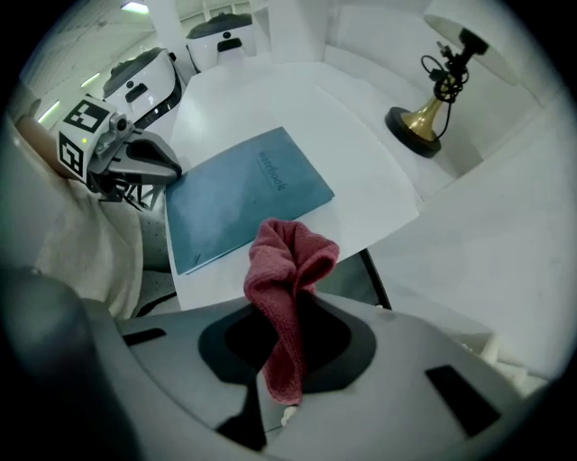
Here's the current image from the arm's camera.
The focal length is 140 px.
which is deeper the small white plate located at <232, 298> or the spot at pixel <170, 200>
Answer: not visible
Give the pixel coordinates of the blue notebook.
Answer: <243, 194>
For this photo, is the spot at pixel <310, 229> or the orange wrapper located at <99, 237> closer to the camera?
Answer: not found
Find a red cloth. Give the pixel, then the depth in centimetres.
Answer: <288, 261>, 10 centimeters
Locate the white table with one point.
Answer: <361, 135>
